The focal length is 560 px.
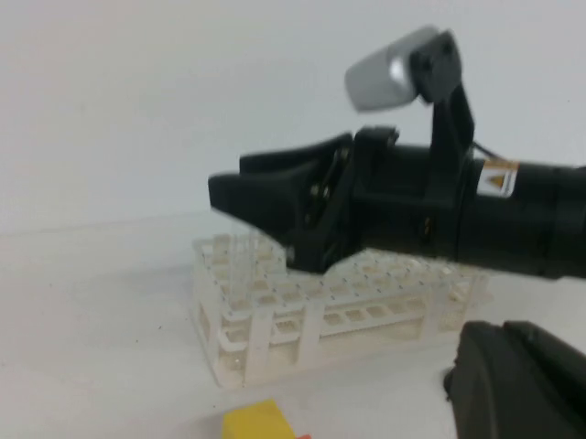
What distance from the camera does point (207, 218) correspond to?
66.4 cm

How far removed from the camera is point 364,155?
12.24 inches

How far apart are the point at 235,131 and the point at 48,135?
0.613ft

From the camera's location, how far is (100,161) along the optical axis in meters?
0.572

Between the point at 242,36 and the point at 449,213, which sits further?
the point at 242,36

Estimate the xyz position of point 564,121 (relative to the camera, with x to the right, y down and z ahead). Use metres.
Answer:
(0.366, -0.142, 0.763)

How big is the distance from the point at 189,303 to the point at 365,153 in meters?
0.263

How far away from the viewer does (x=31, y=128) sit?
535 mm

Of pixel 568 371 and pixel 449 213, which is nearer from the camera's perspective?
pixel 568 371

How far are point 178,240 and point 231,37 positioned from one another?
22.1cm

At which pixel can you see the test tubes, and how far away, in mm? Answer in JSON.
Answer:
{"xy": [237, 262], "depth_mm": 435}

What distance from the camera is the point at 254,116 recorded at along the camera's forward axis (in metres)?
0.609

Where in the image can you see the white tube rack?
[320,315]

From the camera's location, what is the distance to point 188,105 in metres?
0.578

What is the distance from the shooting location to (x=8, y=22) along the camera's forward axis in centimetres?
48.7

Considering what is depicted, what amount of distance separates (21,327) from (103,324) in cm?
6.6

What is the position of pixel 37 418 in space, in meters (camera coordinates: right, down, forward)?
(-0.172, 0.130, 0.376)

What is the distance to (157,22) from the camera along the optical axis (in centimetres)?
53.0

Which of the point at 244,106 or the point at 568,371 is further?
the point at 244,106
